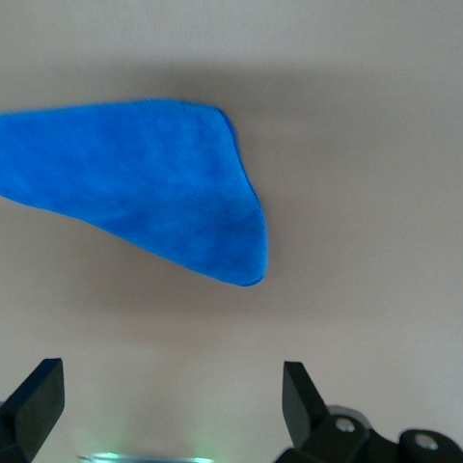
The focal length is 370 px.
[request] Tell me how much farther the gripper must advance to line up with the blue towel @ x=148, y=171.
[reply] 0.159 m forward.
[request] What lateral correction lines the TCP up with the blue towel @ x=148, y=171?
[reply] It comes to 0.032 m to the left.
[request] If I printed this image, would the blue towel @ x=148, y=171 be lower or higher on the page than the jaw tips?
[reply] The blue towel @ x=148, y=171 is higher in the image.
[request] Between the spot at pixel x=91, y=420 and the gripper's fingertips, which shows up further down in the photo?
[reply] In the photo, the spot at pixel x=91, y=420 appears further down.
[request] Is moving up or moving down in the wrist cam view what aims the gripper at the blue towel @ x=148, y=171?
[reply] Head up to aim at the blue towel @ x=148, y=171.
